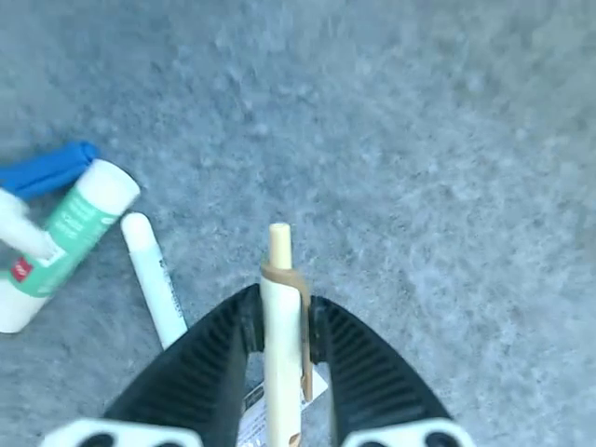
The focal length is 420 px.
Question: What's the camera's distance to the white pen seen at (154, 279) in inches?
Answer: 7.0

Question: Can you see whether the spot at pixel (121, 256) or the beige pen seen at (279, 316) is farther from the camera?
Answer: spot at pixel (121, 256)

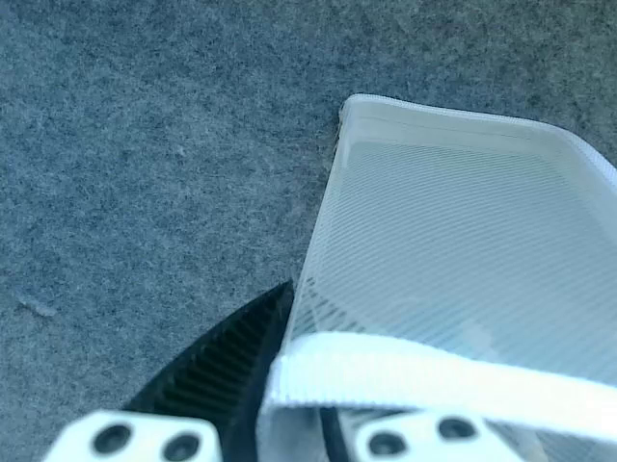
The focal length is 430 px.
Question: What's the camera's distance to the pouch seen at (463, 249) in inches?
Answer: 8.9

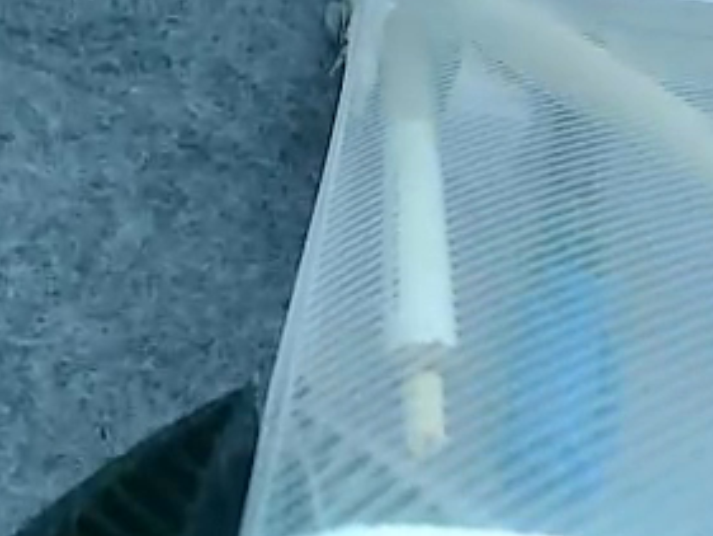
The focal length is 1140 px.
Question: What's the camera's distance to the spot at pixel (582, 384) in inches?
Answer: 8.8

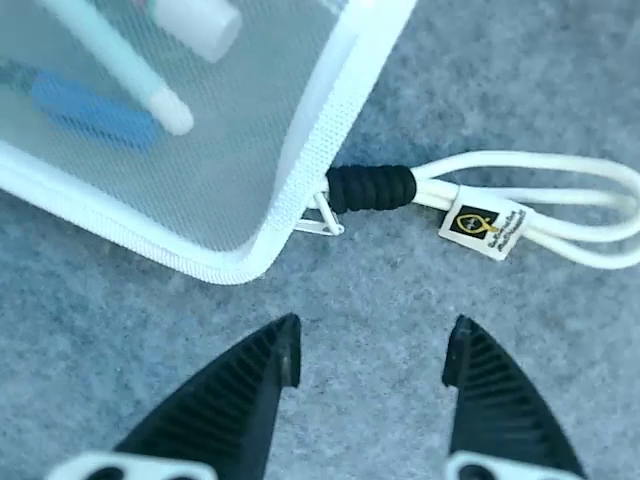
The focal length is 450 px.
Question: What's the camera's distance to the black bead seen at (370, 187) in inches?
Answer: 6.7

